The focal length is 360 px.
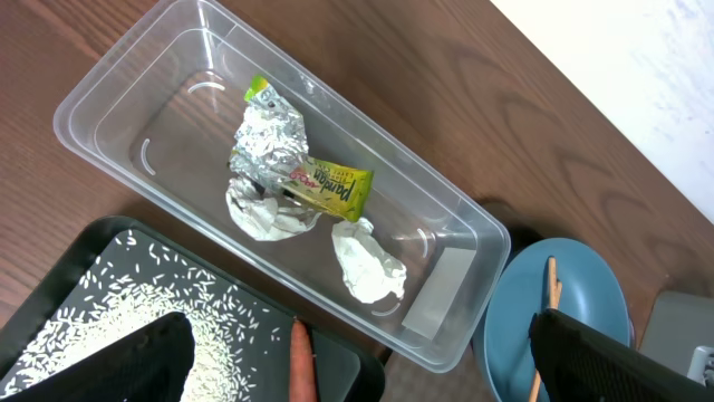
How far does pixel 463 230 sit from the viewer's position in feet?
1.120

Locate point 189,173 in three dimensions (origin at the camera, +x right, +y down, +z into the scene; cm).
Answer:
(-15.0, -2.5, 31.7)

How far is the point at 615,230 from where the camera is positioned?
1.609 feet

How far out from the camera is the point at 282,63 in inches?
10.39

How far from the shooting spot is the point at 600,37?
42.0 centimetres

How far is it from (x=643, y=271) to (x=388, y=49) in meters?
0.462

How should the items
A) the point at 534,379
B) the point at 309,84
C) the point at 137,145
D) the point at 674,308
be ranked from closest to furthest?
1. the point at 309,84
2. the point at 137,145
3. the point at 534,379
4. the point at 674,308

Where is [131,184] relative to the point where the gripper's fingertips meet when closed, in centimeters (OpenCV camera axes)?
(-14.4, -4.4, 13.3)

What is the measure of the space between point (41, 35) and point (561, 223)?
565 mm

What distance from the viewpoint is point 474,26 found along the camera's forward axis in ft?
1.457

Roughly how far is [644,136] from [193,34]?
0.571 metres

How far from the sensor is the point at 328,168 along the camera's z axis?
1.081ft

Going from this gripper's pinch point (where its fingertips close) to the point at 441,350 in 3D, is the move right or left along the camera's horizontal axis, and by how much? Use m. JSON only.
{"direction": "right", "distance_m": 0.066}

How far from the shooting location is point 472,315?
29.3 cm

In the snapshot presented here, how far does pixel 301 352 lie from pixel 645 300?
48.1 cm

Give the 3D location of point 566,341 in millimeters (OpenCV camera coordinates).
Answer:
(47, 31, 81)

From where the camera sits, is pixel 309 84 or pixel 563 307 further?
pixel 563 307

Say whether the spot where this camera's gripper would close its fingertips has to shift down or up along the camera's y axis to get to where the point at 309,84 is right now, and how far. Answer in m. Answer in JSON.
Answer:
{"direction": "up", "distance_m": 0.121}

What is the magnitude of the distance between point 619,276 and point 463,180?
0.897 feet

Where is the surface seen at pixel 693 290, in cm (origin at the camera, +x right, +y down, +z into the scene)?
(49.5, 13.2, 53.2)

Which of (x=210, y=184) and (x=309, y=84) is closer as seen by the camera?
(x=309, y=84)

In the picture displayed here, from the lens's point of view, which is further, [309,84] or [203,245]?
[203,245]

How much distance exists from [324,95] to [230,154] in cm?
11.4

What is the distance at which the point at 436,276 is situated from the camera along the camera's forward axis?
365 millimetres

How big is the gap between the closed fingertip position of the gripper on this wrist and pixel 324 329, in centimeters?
26.1

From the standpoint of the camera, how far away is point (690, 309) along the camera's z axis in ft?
1.523

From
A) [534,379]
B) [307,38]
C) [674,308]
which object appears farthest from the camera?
[674,308]
